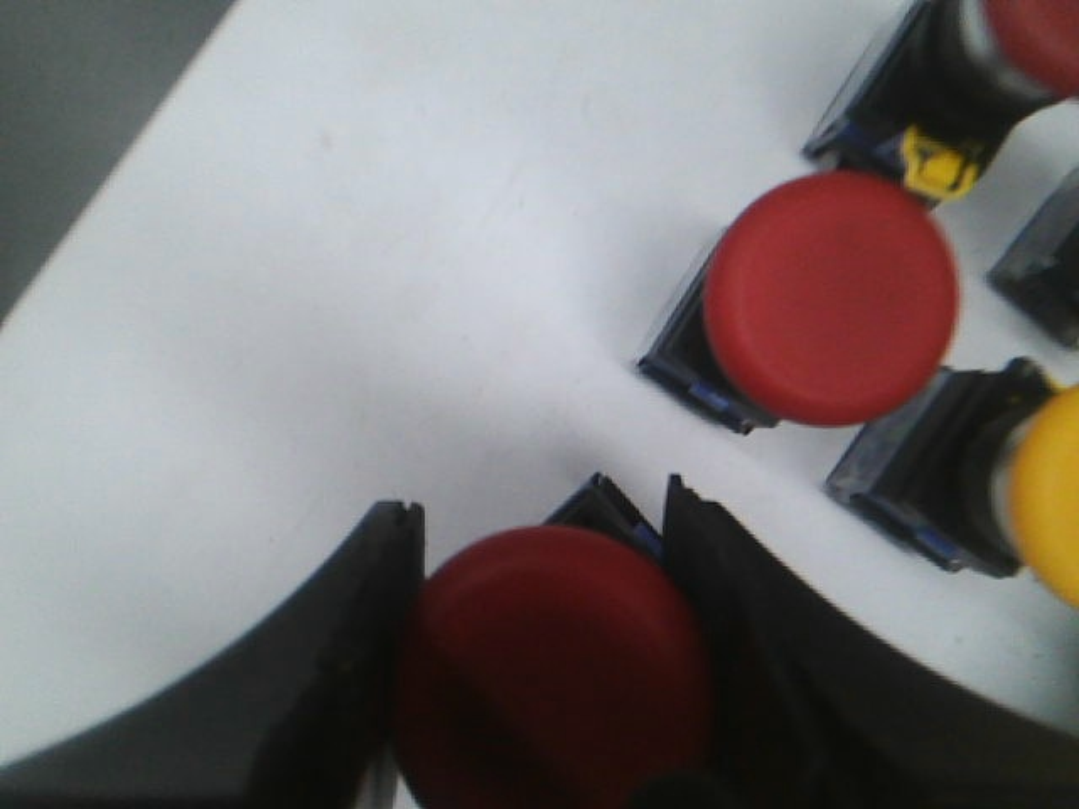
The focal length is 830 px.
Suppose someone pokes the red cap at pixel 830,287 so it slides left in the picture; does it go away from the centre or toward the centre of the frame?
Toward the centre
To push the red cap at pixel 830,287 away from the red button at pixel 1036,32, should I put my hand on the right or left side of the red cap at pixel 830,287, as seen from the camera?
Right
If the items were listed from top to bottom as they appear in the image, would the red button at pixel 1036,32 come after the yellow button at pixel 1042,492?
No
